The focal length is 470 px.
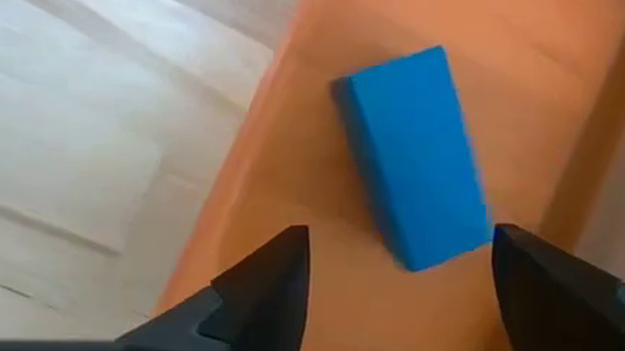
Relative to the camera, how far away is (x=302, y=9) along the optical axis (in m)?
0.152

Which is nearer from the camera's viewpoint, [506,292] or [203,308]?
[203,308]

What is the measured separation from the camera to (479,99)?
16.4cm

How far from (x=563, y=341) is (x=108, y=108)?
134mm

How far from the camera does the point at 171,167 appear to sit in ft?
0.498

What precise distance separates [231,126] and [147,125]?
0.025 metres

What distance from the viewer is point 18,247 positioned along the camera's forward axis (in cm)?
14.8

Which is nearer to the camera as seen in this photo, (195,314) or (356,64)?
(195,314)

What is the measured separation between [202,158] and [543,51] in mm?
127

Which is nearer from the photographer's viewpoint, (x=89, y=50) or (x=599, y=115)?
(x=89, y=50)

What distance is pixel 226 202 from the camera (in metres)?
0.156

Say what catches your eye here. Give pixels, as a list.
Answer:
- blue block [412,157]

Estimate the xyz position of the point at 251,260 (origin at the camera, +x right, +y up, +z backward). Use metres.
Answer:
(-0.011, -0.015, -0.087)

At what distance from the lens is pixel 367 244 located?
16.4 centimetres

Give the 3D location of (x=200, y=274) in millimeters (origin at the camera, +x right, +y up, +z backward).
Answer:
(-36, -32, -158)

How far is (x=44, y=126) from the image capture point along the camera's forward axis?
0.145 metres

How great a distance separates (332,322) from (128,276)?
0.069 metres

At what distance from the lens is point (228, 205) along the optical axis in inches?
6.15
